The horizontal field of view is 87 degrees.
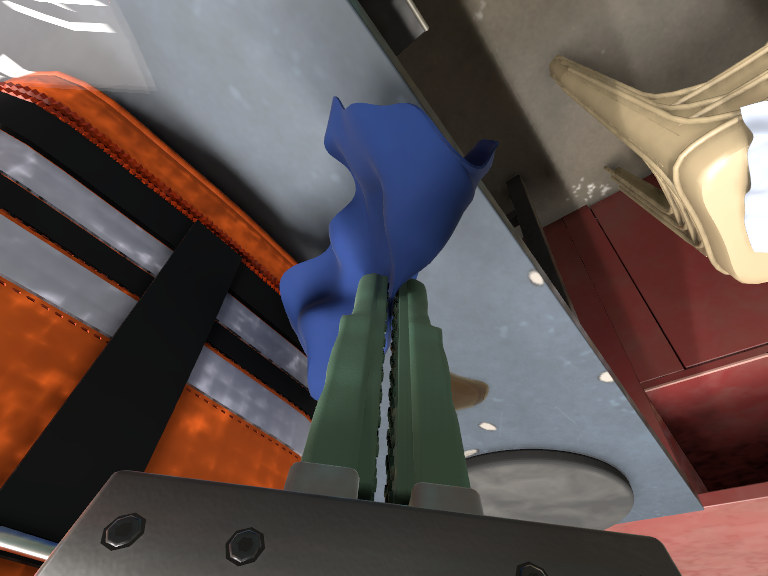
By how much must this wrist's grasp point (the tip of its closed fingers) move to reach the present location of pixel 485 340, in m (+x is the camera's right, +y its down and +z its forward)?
(0.076, 0.038, 0.149)

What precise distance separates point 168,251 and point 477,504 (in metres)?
0.175

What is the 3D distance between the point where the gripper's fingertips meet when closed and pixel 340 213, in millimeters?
42

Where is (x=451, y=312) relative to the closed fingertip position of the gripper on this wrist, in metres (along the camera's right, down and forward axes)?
(0.047, 0.015, 0.131)

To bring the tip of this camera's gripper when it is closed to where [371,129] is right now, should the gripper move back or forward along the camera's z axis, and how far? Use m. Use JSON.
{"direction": "back", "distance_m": 0.052}

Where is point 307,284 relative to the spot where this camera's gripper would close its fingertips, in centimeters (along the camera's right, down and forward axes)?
(-4.2, -0.5, 4.2)

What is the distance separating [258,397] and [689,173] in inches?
24.51

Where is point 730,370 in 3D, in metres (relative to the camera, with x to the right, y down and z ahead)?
(0.589, 0.140, 0.692)

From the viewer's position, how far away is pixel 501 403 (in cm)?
37.1

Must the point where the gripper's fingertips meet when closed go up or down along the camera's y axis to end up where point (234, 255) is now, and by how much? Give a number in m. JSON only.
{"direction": "up", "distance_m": 0.021}

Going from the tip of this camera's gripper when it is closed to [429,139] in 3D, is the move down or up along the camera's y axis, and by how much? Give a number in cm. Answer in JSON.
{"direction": "up", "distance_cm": 4.1}

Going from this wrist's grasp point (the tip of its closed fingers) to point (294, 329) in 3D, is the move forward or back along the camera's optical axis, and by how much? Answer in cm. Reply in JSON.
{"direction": "forward", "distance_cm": 4.7}

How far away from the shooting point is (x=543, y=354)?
323mm

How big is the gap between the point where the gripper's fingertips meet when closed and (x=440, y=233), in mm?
51

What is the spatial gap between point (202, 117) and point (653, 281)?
94.5 cm

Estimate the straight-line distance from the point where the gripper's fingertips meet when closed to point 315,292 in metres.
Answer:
0.056

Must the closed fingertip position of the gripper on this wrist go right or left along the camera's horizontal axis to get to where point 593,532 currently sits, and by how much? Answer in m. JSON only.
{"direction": "right", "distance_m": 0.028}

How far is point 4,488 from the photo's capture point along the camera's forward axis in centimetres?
10.1

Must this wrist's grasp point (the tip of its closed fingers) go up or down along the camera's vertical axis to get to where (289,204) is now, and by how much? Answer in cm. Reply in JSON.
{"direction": "up", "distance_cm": 5.4}

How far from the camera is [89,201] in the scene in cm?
17.0
